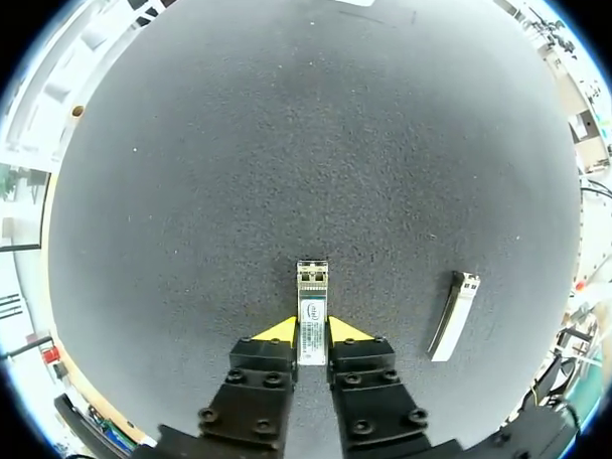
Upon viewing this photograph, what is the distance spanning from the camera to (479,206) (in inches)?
3.98

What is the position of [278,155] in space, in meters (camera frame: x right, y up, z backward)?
(-0.015, 0.039, -0.106)

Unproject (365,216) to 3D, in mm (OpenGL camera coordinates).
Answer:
(30, 6, -104)

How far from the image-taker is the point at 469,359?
97mm

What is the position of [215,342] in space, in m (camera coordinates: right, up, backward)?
(-0.054, -0.066, -0.104)

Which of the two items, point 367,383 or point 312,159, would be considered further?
point 312,159

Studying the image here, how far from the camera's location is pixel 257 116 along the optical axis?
4.24 inches

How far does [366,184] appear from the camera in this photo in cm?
10.4

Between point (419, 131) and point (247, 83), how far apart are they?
4.37 inches

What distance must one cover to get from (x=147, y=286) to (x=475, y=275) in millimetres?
212

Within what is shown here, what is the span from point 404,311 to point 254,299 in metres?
0.08

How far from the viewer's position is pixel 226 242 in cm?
10.6

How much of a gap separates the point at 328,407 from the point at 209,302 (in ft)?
0.33

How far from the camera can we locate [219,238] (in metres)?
0.11

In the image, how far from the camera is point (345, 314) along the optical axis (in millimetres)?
102

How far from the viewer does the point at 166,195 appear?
0.355ft

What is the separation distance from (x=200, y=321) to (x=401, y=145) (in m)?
0.15

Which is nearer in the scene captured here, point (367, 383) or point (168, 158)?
point (367, 383)

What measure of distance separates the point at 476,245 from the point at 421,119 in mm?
86

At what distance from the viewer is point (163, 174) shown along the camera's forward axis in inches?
4.29
